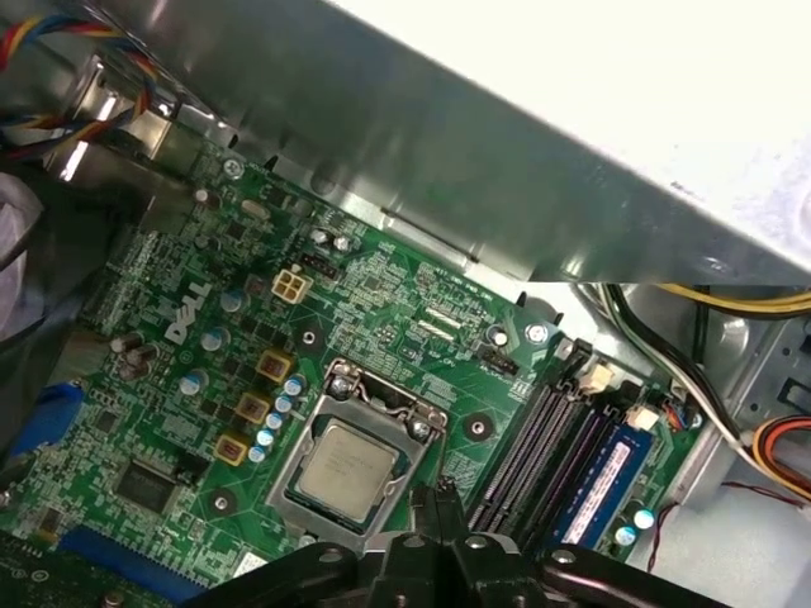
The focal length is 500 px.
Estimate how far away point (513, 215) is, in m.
0.102
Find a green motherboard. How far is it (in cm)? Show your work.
Pixel: (229, 316)
Endpoints: (193, 580), (379, 232)
Apparent span = √((379 − 193)² + (580 − 232)²) = 395 px
Physical span ≈ 16.0 cm
Depth = focal length × physical span / apparent span = 500 × 16.0 / 395 = 20.3 cm
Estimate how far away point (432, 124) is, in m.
0.074
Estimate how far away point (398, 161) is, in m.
0.109
